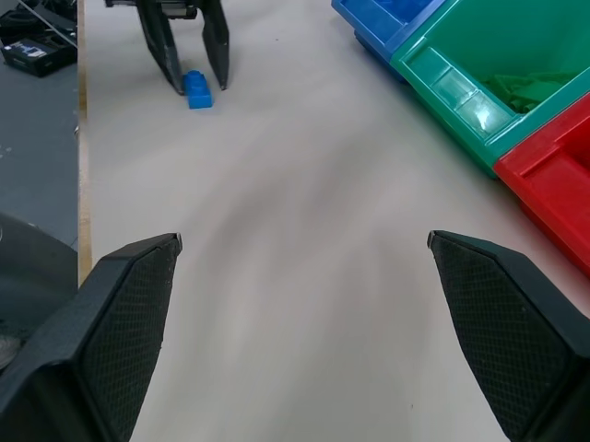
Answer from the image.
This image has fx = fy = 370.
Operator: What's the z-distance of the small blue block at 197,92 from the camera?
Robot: Approx. 249 millimetres.
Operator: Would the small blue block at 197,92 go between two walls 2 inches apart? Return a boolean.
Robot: True
